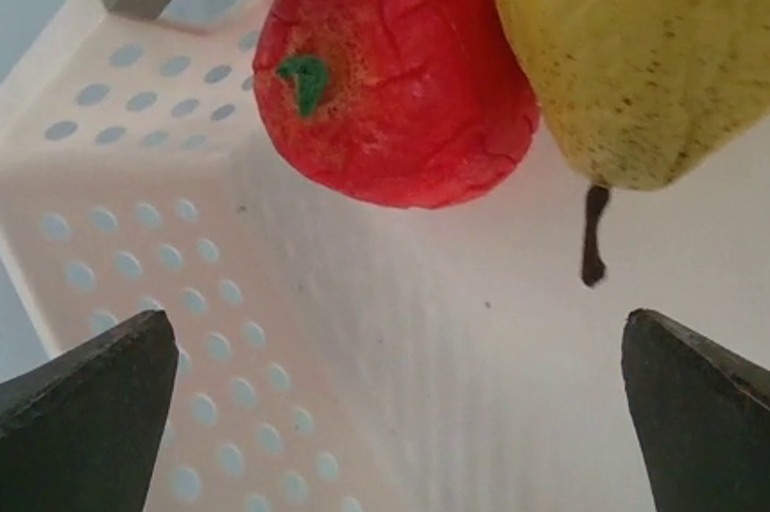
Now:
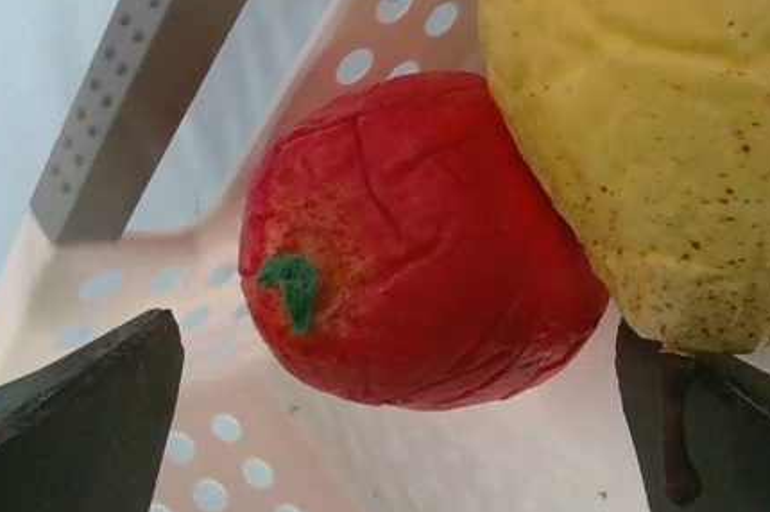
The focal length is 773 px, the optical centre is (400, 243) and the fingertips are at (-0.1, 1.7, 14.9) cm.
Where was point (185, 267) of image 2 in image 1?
[195, 57]
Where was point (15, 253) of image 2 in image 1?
[67, 13]
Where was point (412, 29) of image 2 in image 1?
out of view
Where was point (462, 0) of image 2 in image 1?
out of view
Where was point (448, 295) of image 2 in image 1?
[422, 109]
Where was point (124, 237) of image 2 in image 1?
[158, 19]
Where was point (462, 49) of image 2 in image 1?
out of view
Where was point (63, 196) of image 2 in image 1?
out of view
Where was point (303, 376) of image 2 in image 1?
[290, 156]
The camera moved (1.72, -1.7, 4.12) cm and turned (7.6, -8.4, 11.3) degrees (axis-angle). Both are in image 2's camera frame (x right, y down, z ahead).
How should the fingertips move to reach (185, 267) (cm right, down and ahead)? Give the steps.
In image 1: (195, 57)
Lens distortion: small
Corrected for the turn = (195, 57) rotated by (-7.6, 8.4, -11.3) degrees = (294, 197)
Disparity in x = 294 - 185 = 109 px
Pixels from centre = 294 - 400 = -106 px
Depth = (focal length * move right - pixels from centre * move ahead) / disparity = (773 * 1.72 - (-106) * 4.12) / 109 = (1329.56 - (-436.72)) / 109 = 1766.28 / 109 = 16.2 cm
Right of the camera = (x - centre x) * depth / focal length = (185 - 400) * 16.2 / 773 = -4.5 cm
Down from the camera = (y - centre y) * depth / focal length = (267 - 243) * 16.2 / 773 = 0.5 cm
Offset = (right, down, depth) - fingertips = (-4.5, 0.5, 16.2) - (-0.1, 1.7, 14.9) = (-4.4, -1.2, 1.3) cm
Between the fingers? no
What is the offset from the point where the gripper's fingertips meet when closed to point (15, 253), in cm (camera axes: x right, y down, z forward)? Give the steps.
In image 1: (67, 13)
Lens distortion: small
Corrected for the turn = (67, 13) rotated by (-7.6, 8.4, -11.3) degrees = (175, 182)
Disparity in x = 175 - 15 = 160 px
Pixels from centre = 175 - 400 = -225 px
Depth = (focal length * move right - pixels from centre * move ahead) / disparity = (773 * 1.72 - (-225) * 4.12) / 160 = (1329.56 - (-927)) / 160 = 2256.56 / 160 = 14.1 cm
Right of the camera = (x - centre x) * depth / focal length = (15 - 400) * 14.1 / 773 = -7.0 cm
Down from the camera = (y - centre y) * depth / focal length = (253 - 243) * 14.1 / 773 = 0.2 cm
Offset = (right, down, depth) - fingertips = (-7.0, 0.2, 14.1) - (-0.1, 1.7, 14.9) = (-6.9, -1.5, -0.8) cm
Between the fingers? no
